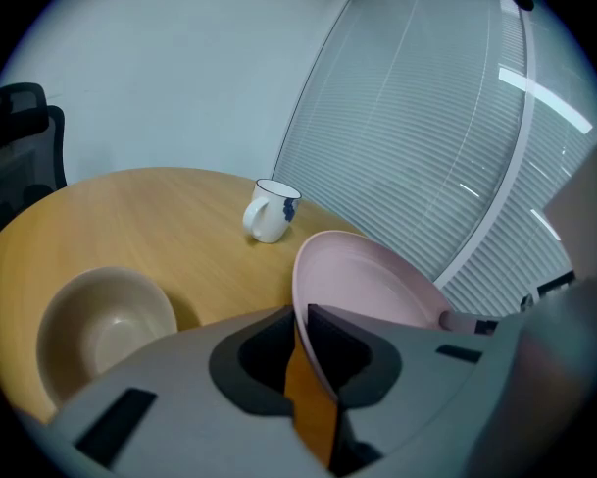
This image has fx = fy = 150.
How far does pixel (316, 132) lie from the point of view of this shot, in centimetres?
About 70.9 cm.
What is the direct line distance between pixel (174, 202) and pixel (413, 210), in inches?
About 26.5 in.
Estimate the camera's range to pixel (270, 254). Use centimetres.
It's about 24.3 cm away.
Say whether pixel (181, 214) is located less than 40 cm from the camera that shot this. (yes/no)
yes
